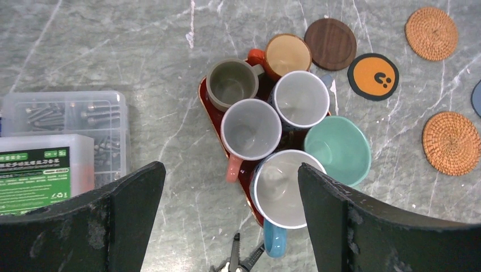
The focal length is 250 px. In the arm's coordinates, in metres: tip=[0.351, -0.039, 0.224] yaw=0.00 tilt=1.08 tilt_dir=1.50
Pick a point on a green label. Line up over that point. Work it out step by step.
Green label: at (36, 175)
Going straight down, the gripper lands at: (215, 176)
Gap right in the picture ≈ -0.183 m
Gap up in the picture ≈ -0.006 m
Picture right, in the arm's axes = (cos(yaw), sin(yaw)) = (cos(0.00), sin(0.00)) = (1.000, 0.000)
Picture up, in the arm's axes = (-sin(yaw), cos(yaw)) = (0.000, 1.000)
Move = gap right × picture right + gap up × picture up = -0.183 × (1.000, 0.000) + (-0.006) × (0.000, 1.000) = (-0.183, -0.006) m
Goal = tip + move = (0.351, -0.039) + (-0.183, -0.006) = (0.168, -0.045) m
Distance to move = √((-0.183)² + (-0.006)²) = 0.183 m
Lined up before moving (within 0.02 m)? 0.183 ≥ 0.02, so no
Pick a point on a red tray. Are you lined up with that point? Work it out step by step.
Red tray: at (292, 138)
Going straight down, the gripper lands at: (215, 176)
Gap right in the picture ≈ 0.114 m
Gap up in the picture ≈ 0.058 m
Picture right, in the arm's axes = (cos(yaw), sin(yaw)) = (cos(0.00), sin(0.00)) = (1.000, 0.000)
Picture up, in the arm's axes = (-sin(yaw), cos(yaw)) = (0.000, 1.000)
Move = gap right × picture right + gap up × picture up = 0.114 × (1.000, 0.000) + 0.058 × (0.000, 1.000) = (0.114, 0.058) m
Goal = tip + move = (0.351, -0.039) + (0.114, 0.058) = (0.465, 0.019) m
Distance to move = √(0.114² + 0.058²) = 0.128 m
Lined up (within 0.02 m)? 0.128 ≥ 0.02, so no
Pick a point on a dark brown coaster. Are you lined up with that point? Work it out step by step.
Dark brown coaster: at (329, 39)
Going straight down, the gripper lands at: (215, 176)
Gap right in the picture ≈ 0.177 m
Gap up in the picture ≈ 0.223 m
Picture right, in the arm's axes = (cos(yaw), sin(yaw)) = (cos(0.00), sin(0.00)) = (1.000, 0.000)
Picture up, in the arm's axes = (-sin(yaw), cos(yaw)) = (0.000, 1.000)
Move = gap right × picture right + gap up × picture up = 0.177 × (1.000, 0.000) + 0.223 × (0.000, 1.000) = (0.177, 0.223) m
Goal = tip + move = (0.351, -0.039) + (0.177, 0.223) = (0.528, 0.184) m
Distance to move = √(0.177² + 0.223²) = 0.285 m
Lined up (within 0.02 m)? 0.285 ≥ 0.02, so no
